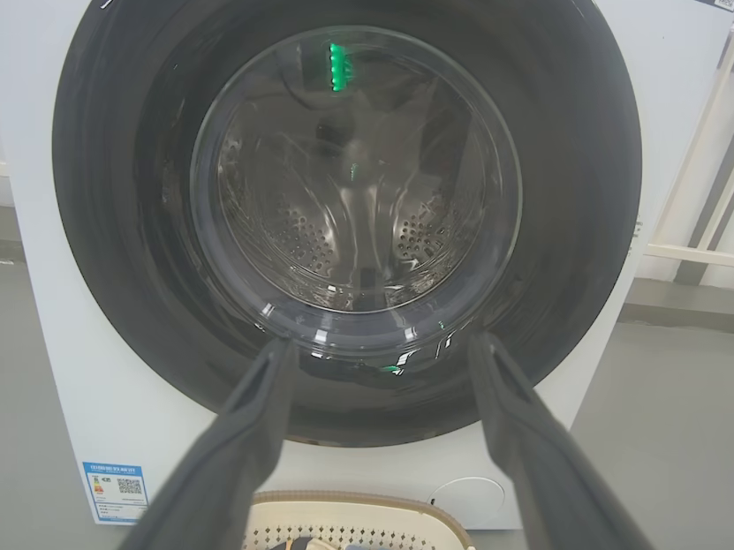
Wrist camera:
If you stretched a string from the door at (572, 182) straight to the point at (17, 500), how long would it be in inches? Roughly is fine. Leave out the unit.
30
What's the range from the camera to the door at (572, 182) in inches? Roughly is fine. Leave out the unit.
13
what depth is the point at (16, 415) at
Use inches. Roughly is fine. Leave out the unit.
28
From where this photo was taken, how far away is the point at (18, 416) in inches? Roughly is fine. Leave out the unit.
28
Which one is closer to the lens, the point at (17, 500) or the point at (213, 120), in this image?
point at (213, 120)
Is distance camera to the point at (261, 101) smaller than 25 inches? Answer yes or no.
Yes.
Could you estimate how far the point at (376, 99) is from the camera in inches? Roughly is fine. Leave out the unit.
14
